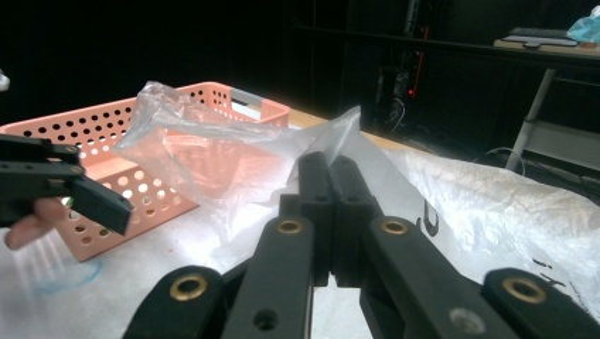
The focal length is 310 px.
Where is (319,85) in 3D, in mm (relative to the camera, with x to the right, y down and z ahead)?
(101, -433, 1588)

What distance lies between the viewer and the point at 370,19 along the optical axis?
1.53 meters

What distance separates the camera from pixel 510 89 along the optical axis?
148.8 cm

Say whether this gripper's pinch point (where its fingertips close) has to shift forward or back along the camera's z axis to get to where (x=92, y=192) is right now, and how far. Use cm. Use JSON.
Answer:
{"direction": "forward", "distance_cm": 8.2}

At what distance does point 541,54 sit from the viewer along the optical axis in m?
0.81

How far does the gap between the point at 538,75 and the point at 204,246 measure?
5.464 ft

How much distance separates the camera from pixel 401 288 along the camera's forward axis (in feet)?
0.18

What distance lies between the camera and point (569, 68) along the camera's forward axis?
2.589ft

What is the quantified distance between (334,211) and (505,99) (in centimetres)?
179.2

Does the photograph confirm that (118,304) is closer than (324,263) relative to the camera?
No

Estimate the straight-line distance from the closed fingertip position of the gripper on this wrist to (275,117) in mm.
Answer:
290

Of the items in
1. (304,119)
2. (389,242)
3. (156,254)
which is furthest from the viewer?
(304,119)

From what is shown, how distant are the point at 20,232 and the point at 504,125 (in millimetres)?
1829

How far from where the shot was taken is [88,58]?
989 mm

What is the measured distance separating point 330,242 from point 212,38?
144.4cm

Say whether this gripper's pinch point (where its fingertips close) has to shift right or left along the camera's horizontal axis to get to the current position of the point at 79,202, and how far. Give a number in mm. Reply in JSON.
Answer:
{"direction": "left", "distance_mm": 150}

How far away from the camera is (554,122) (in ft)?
4.37

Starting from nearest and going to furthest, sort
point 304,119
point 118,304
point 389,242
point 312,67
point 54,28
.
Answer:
point 389,242 < point 118,304 < point 304,119 < point 54,28 < point 312,67

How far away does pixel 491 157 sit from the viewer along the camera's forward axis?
1.61 m

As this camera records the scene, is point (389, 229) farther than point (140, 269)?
No

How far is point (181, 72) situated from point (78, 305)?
1.19 m

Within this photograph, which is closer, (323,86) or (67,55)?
(67,55)

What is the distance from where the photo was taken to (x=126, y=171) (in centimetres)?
28.1

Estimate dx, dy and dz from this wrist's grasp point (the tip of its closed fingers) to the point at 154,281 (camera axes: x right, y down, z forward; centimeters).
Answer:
(-13.5, 9.2, 15.6)

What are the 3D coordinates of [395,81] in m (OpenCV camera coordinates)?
(0.591, -0.544, 1.892)

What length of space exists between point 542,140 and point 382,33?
3.052 ft

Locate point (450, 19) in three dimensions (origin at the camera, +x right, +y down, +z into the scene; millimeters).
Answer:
(873, -870, 1766)
